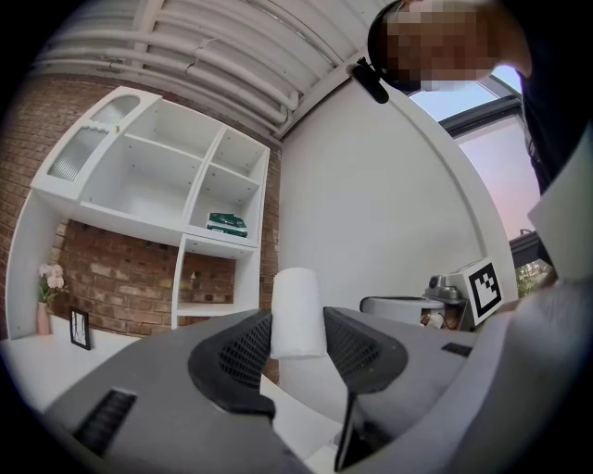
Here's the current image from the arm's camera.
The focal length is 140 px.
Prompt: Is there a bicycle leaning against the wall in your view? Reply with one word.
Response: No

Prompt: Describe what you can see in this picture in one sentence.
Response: My gripper is holding a white cylindrical object in a room with white shelving against a brick wall, pipes along the ceiling, and a person leaning in at the upper right.

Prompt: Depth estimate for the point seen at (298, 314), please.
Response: ~0.099 meters

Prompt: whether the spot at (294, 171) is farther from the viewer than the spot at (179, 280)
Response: yes

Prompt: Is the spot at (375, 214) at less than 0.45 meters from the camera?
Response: no

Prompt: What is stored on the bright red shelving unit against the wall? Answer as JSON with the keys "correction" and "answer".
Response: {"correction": "The shelving unit is white, not red.", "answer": "A green and white package sits on one of its shelves."}

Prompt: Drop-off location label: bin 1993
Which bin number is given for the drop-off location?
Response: Bin 1993

